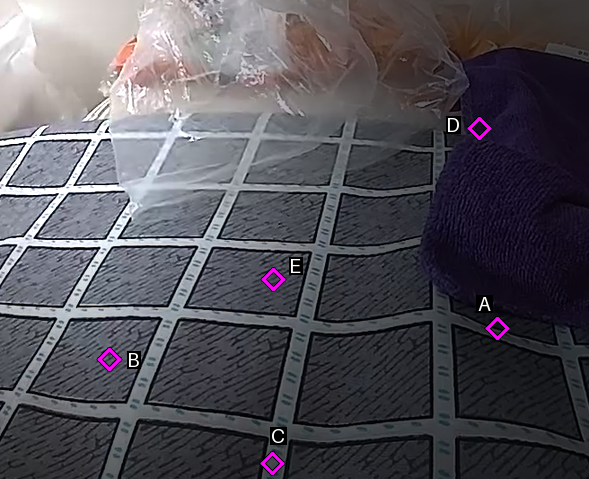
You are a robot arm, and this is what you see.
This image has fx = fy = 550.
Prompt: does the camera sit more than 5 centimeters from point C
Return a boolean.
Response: true

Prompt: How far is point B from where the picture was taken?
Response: about 16.2 centimeters

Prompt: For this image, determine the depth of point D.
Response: about 22.8 centimeters

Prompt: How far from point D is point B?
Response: about 17.2 centimeters

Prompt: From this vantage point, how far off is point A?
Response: about 15.9 centimeters

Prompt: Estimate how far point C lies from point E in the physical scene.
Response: about 7.2 centimeters

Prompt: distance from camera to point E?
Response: about 18.6 centimeters

